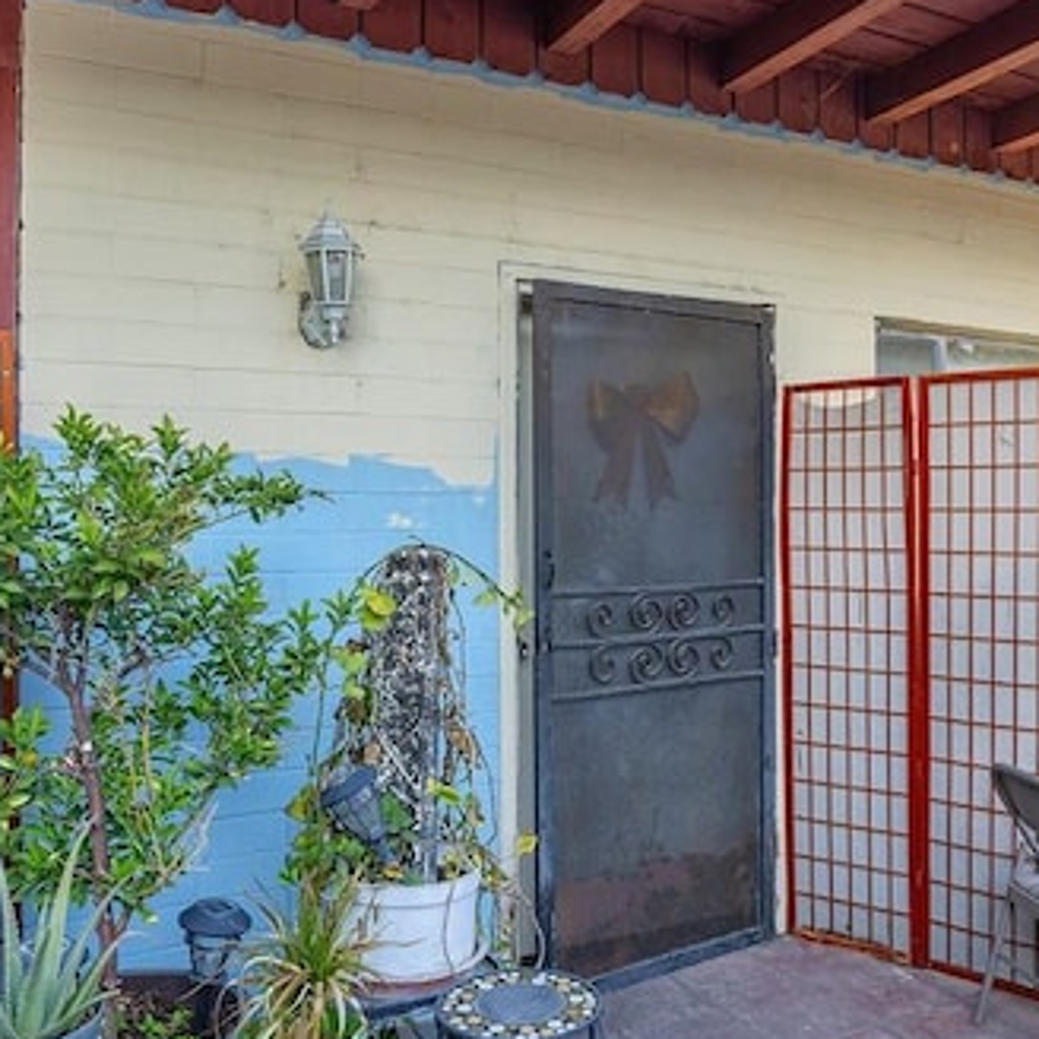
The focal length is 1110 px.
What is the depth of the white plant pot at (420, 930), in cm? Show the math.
Edges: (362, 930), (482, 930)
Actual span ≈ 24.6 cm
Apparent span = 482 − 362 = 120 px
Depth = focal length × actual span / apparent span = 1110 × 24.6 / 120 = 227.6 cm
